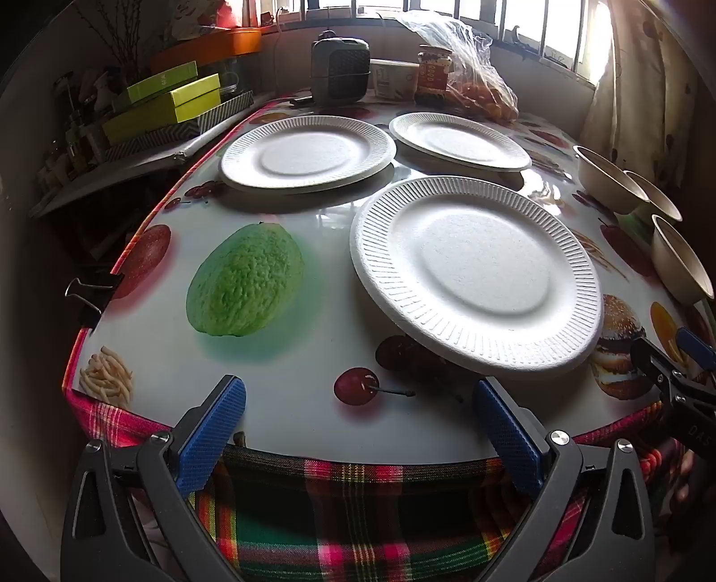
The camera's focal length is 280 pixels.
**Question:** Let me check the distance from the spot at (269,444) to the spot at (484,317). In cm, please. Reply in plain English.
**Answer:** Going straight from the spot at (269,444) to the spot at (484,317) covers 12.0 cm.

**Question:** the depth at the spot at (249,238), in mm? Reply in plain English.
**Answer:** The distance between the lens and the spot at (249,238) is 174 mm.

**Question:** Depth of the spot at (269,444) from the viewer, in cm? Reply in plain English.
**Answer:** From the lens, the spot at (269,444) is about 9.9 cm away.

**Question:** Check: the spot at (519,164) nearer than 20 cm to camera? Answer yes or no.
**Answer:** No.

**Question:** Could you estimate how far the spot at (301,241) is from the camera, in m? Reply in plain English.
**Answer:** In this image, the depth of the spot at (301,241) is roughly 0.170 m.

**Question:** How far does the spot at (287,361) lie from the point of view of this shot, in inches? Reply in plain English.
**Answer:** The distance from the camera to the spot at (287,361) is 4.8 in.

